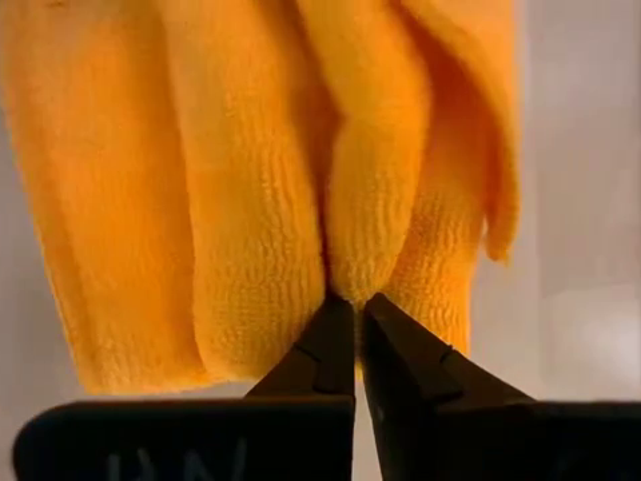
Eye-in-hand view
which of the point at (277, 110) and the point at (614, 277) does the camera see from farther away The point at (614, 277)
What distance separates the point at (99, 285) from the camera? Around 10.2 cm
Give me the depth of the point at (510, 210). Around 11.9 cm
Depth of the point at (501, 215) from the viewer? Around 11.9 cm
